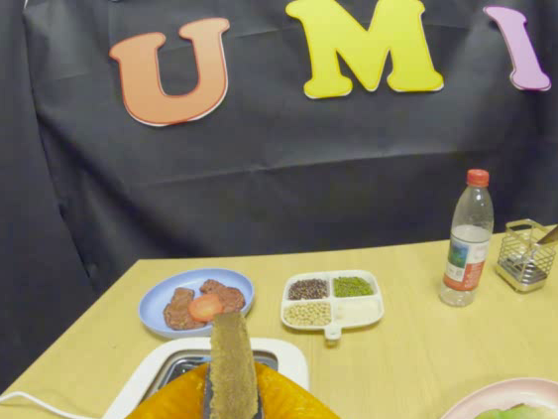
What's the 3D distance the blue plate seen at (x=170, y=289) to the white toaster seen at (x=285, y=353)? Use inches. Roughly 17.8 in.
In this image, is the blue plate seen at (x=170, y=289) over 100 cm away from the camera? No.
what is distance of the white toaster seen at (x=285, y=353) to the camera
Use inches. Roughly 8.1 in.
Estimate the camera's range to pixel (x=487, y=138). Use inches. Roughly 28.6 in.
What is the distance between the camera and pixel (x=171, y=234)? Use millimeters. Roughly 831 mm.
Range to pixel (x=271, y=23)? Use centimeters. Roughly 67.8 cm.
